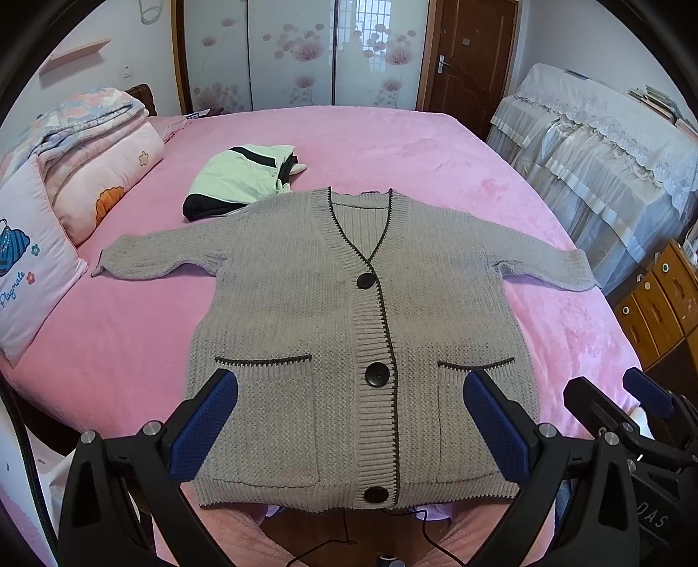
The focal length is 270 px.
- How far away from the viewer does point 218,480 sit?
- 24.0 cm
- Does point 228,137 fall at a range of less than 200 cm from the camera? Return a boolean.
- true
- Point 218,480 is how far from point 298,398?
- 15.2 cm
